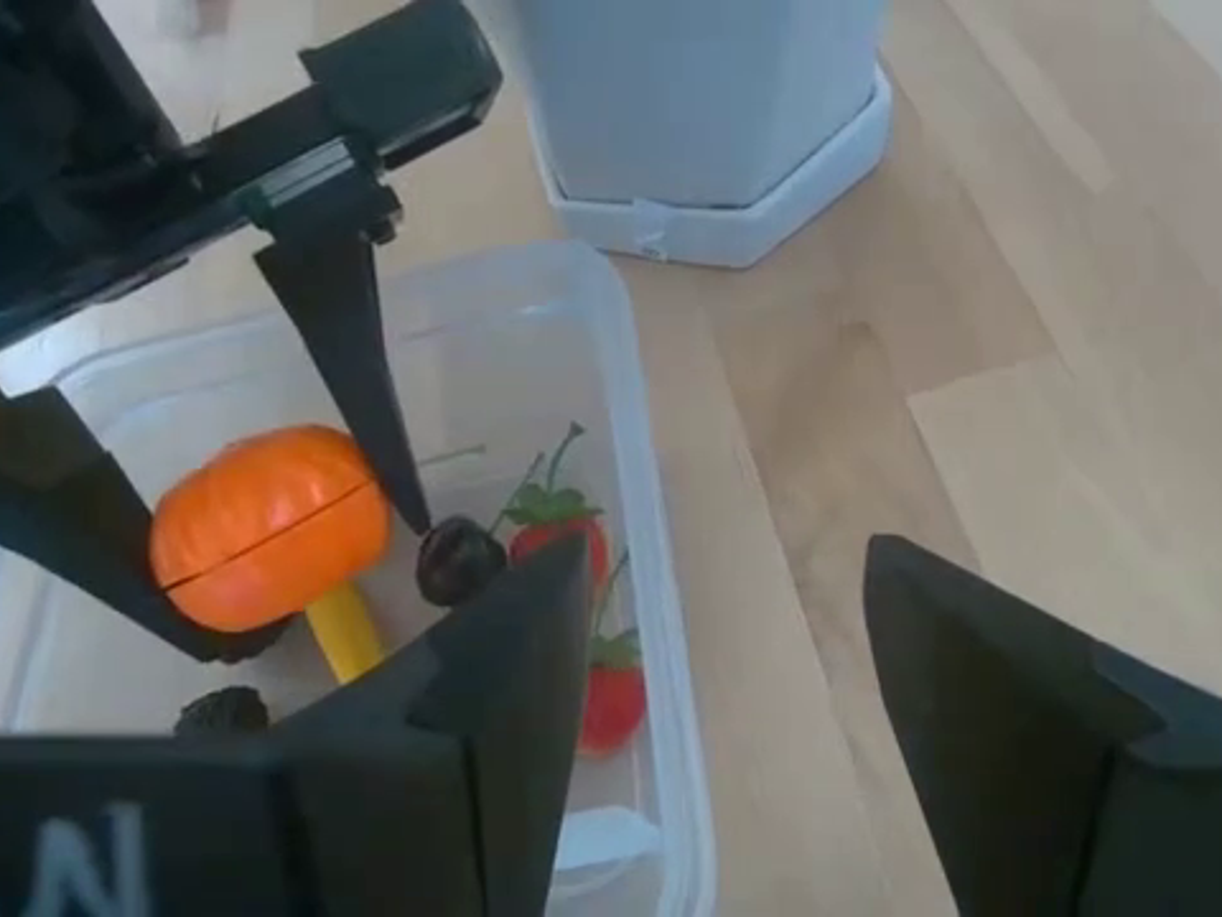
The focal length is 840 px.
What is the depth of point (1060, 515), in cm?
21.6
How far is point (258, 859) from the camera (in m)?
0.04
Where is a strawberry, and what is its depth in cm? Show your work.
Location: (612, 714)
Endpoints: (608, 754), (624, 632)
Apparent size = √((624 − 608)² + (754 − 632)²) = 123 px
True size ≈ 2.9 cm
Depth = focal length × true size / apparent size = 840 × 2.9 / 123 = 19.8 cm
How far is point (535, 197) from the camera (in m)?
0.32
